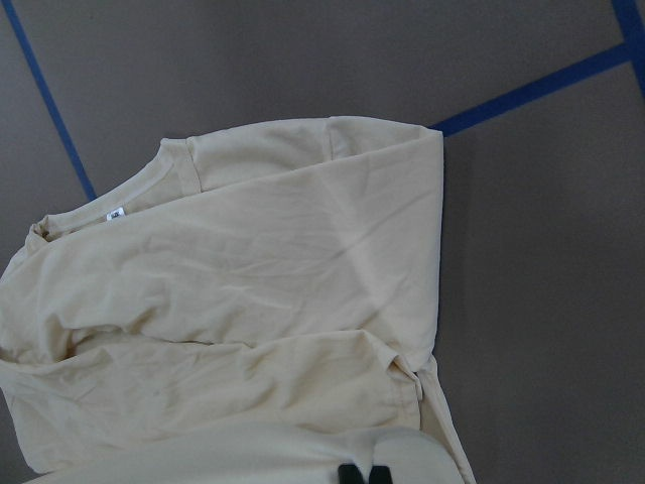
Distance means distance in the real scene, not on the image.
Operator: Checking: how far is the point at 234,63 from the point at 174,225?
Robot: Around 12.9 centimeters, point to point.
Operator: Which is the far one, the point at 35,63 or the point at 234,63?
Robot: the point at 35,63
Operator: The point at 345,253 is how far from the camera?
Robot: 32.0 centimeters, roughly.
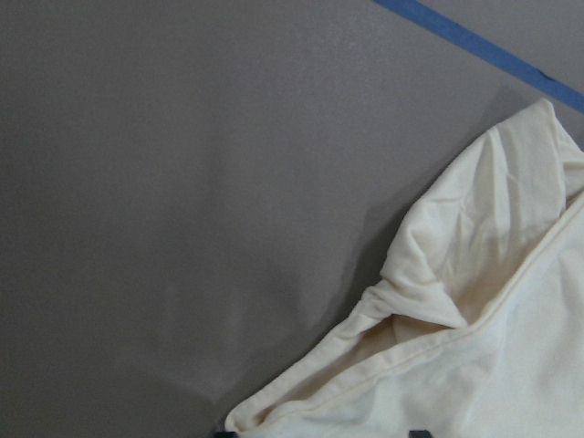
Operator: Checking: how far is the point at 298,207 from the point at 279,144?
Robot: Around 2.5 centimeters, point to point.
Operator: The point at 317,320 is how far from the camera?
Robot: 16.9 centimeters, roughly.
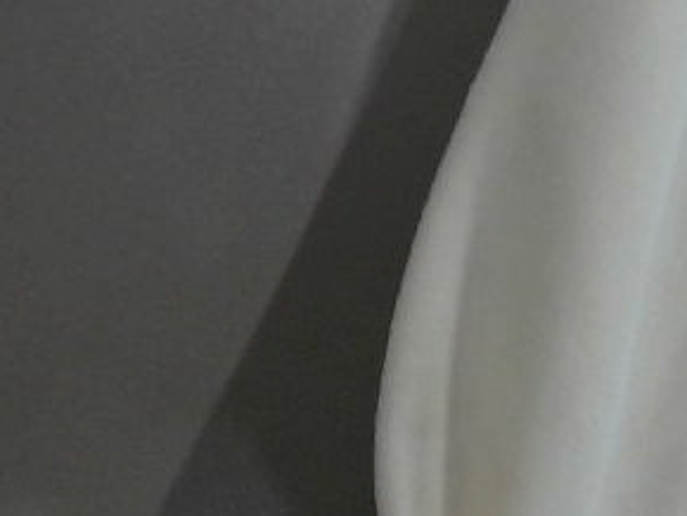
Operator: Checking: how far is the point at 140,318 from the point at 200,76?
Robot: Around 3.5 centimeters, point to point.
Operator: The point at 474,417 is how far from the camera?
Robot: 16.0 centimeters, roughly.
